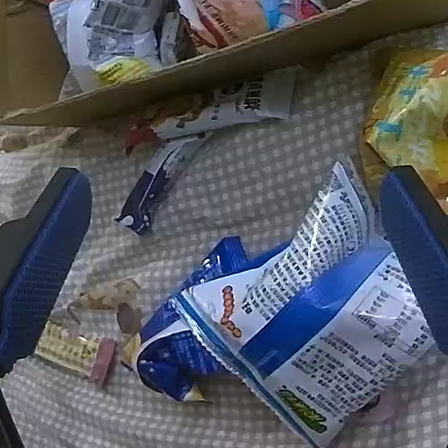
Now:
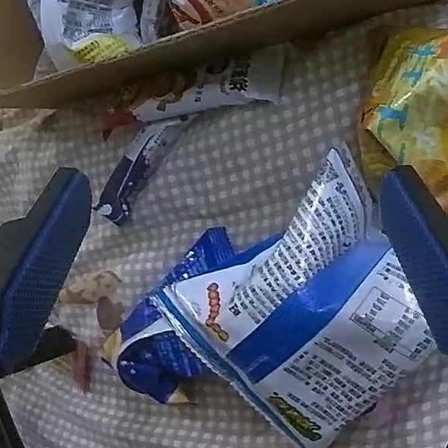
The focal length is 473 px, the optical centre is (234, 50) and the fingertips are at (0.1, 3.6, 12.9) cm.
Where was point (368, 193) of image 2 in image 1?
[371, 201]
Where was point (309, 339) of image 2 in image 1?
[314, 334]
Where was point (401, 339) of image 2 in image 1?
[399, 334]
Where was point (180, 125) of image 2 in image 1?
[197, 142]
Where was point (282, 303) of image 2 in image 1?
[290, 300]
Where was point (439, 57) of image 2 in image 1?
[430, 77]
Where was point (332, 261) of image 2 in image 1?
[337, 263]
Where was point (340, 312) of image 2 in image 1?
[343, 309]
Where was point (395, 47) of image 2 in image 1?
[394, 67]
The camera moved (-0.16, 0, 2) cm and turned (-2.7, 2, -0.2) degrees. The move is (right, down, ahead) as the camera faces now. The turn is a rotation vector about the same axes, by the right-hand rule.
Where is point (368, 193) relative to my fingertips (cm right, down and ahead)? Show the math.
In image 1: (371, 201)
Lens distortion: noticeable, but triangulation still works here
Corrected for the turn = (371, 201) rotated by (2.7, -2, 0.2) degrees = (351, 176)
Disparity in x = 351 − 368 = -17 px
Pixels from centre = 351 − 234 = 117 px
Depth = (focal length × move right − pixels from centre × move ahead) / disparity = (473 × (-0.16) − 117 × 2) / (-17) = (-75.68 − 234) / (-17) = -309.68 / (-17) = 18.2 cm
Right of the camera ≈ 5.5 cm
Down from the camera ≈ 5.8 cm
Offset = (right, down, depth) − fingertips = (5.5, 5.8, 18.2) − (0.1, 3.6, 12.9) = (5.4, 2.2, 5.3) cm
Between the fingers? no
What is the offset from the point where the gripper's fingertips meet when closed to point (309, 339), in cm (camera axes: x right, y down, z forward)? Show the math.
In image 1: (314, 334)
Lens distortion: noticeable, but triangulation still works here
Corrected for the turn = (314, 334) rotated by (2.7, -2, 0.2) degrees = (294, 303)
Disparity in y = 303 − 339 = -36 px
Pixels from centre = 303 − 50 = 253 px
Depth = (focal length × move down − pixels from centre × move ahead) / disparity = (473 × 0 − 253 × 2) / (-36) = (0 − 506) / (-36) = -506 / (-36) = 14.1 cm
Right of the camera ≈ 2.6 cm
Down from the camera ≈ 10.1 cm
Offset = (right, down, depth) − fingertips = (2.6, 10.1, 14.1) − (0.1, 3.6, 12.9) = (2.5, 6.5, 1.2) cm
Between the fingers? no
